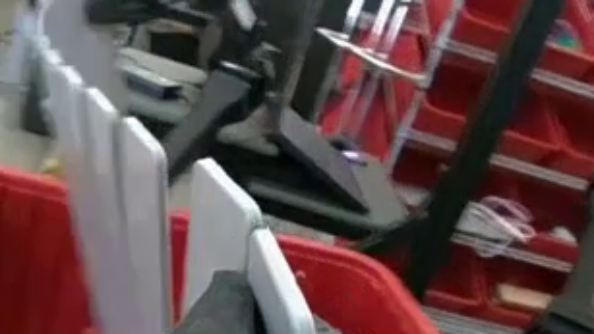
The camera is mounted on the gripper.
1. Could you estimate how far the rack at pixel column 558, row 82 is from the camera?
The camera is separated from the rack at pixel column 558, row 82 by 2.39 m.
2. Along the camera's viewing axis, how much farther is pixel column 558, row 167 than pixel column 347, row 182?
The distance from the camera to pixel column 558, row 167 minus the distance to pixel column 347, row 182 comes out to 1.12 m.
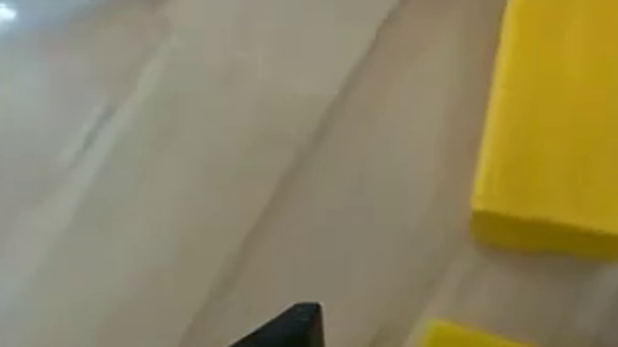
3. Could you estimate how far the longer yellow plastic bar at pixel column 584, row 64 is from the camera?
The camera is separated from the longer yellow plastic bar at pixel column 584, row 64 by 0.11 m.
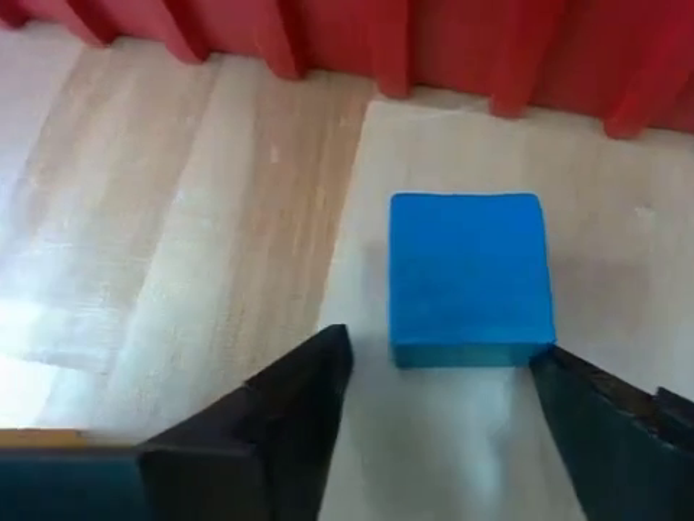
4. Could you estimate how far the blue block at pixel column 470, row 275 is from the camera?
The camera is separated from the blue block at pixel column 470, row 275 by 0.09 m.
